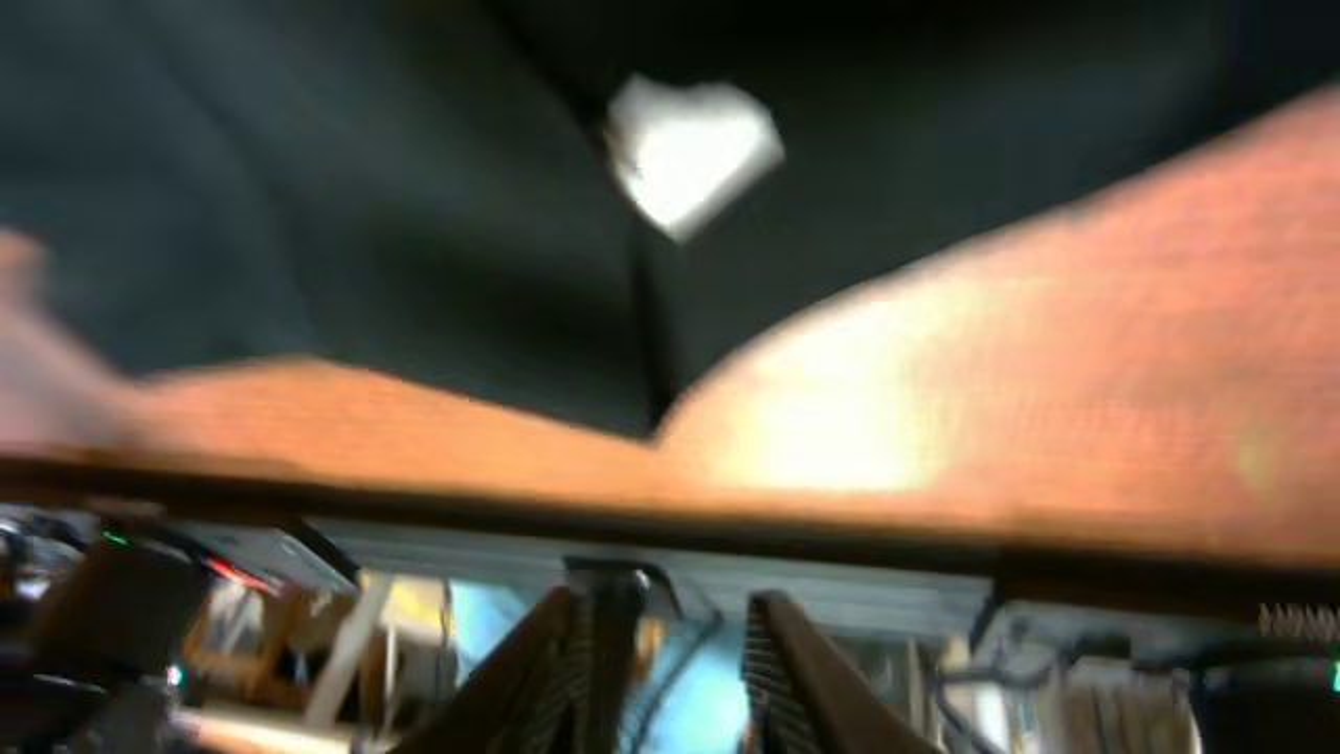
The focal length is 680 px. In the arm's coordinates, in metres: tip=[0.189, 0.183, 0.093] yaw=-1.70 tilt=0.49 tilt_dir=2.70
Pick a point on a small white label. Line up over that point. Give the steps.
Small white label: pixel (691, 143)
Where the gripper would land: (737, 185)
Offset right in the picture ≈ -0.011 m
Offset up in the picture ≈ 0.010 m
Picture right, in the arm's axes = (cos(yaw), sin(yaw)) = (cos(-1.70), sin(-1.70)) = (-0.129, -0.992)
Picture up, in the arm's axes = (-sin(yaw), cos(yaw)) = (0.992, -0.129)
Move = offset right × picture right + offset up × picture up = -0.011 × (-0.129, -0.992) + 0.010 × (0.992, -0.129) = (0.011, 0.010) m
New position = tip + move = (0.189, 0.183) + (0.011, 0.010) = (0.200, 0.193) m
Distance to move = √(0.011² + 0.010²) = 0.015 m
Lined up to begin with (within 0.02 m)? 0.015 < 0.02, so yes
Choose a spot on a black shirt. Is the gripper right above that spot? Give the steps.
Black shirt: pixel (315, 189)
Where the gripper would land: (737, 185)
Offset right in the picture ≈ -0.114 m
Offset up in the picture ≈ -0.016 m
Picture right, in the arm's axes = (cos(yaw), sin(yaw)) = (cos(-1.70), sin(-1.70)) = (-0.129, -0.992)
Picture up, in the arm's axes = (-sin(yaw), cos(yaw)) = (0.992, -0.129)
Move = offset right × picture right + offset up × picture up = -0.114 × (-0.129, -0.992) + (-0.016) × (0.992, -0.129) = (-0.001, 0.115) m
New position = tip + move = (0.189, 0.183) + (-0.001, 0.115) = (0.188, 0.298) m
Distance to move = √((-0.001)² + 0.115²) = 0.115 m
Lined up (within 0.02 m)? 0.115 ≥ 0.02, so no
